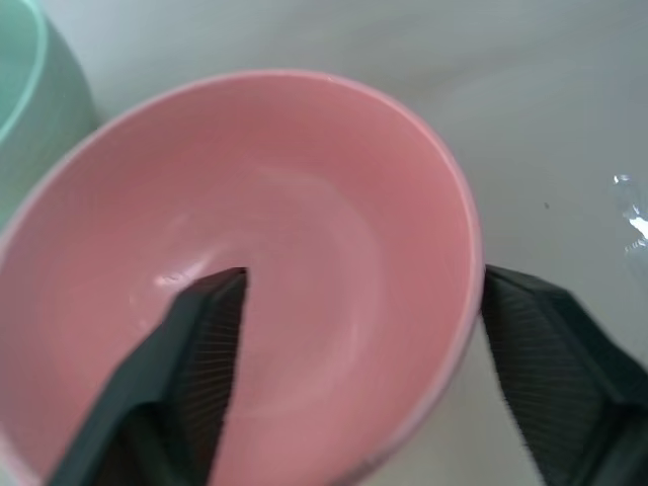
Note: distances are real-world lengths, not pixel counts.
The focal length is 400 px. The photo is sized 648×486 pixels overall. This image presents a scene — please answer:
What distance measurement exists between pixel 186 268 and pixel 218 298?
0.084 metres

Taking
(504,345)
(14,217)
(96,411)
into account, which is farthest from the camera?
(14,217)

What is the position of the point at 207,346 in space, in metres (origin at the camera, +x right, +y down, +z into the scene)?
(-0.021, 0.018, 0.070)

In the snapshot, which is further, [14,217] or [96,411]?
[14,217]

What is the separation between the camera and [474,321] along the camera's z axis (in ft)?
0.291

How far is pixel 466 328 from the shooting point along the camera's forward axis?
8.8cm

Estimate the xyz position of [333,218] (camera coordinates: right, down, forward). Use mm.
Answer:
(4, -10, 152)

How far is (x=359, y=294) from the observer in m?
0.144

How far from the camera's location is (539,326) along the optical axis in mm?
72

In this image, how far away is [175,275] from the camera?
6.03 inches

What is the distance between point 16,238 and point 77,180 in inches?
0.95

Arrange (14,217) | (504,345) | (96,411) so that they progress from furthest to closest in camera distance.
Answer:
(14,217) → (504,345) → (96,411)

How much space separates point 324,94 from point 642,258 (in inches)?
5.00

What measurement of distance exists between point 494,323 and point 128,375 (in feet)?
0.237

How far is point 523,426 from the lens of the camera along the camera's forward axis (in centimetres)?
7.7

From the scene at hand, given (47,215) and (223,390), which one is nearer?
(223,390)

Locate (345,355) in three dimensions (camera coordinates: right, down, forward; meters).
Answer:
(0.007, 0.038, 0.137)

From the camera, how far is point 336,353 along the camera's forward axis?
0.451ft

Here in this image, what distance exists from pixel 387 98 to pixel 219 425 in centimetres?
9.0

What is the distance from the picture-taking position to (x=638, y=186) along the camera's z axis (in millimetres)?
150

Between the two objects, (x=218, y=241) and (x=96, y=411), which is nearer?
(x=96, y=411)

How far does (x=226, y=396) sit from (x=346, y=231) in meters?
0.084

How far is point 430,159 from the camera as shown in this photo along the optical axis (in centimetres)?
10.3
